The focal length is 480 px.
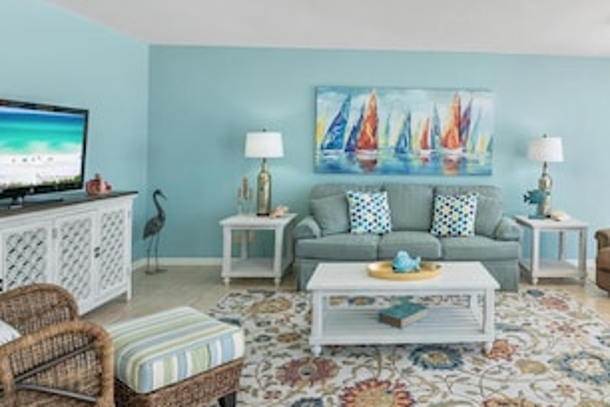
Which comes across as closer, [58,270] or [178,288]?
[58,270]

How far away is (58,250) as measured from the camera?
3825 mm

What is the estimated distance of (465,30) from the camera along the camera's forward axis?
4239mm

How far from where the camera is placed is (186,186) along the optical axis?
5893 millimetres

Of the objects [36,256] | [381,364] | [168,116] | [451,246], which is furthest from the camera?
[168,116]

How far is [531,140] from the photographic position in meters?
4.81

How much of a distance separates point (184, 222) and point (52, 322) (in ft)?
11.1

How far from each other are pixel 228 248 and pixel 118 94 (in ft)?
6.19

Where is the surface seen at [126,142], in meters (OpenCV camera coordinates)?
(-1.70, -0.64, 5.55)

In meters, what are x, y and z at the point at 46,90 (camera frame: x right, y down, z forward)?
(-1.91, -0.90, 4.41)

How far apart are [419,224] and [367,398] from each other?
2.80m

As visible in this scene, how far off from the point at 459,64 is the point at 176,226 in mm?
3682

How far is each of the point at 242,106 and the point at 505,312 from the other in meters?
3.60

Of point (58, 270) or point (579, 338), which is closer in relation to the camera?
point (579, 338)

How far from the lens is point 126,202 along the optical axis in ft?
15.2

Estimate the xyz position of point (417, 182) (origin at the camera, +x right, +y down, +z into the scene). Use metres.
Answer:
(1.32, -0.24, 5.29)

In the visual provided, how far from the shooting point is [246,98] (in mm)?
5660

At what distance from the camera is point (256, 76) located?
221 inches

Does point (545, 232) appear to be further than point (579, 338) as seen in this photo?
Yes

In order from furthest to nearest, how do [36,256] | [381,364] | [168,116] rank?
[168,116] > [36,256] > [381,364]

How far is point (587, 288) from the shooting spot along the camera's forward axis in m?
4.21

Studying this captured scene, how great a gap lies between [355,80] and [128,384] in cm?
400

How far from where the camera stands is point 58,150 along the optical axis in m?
4.15
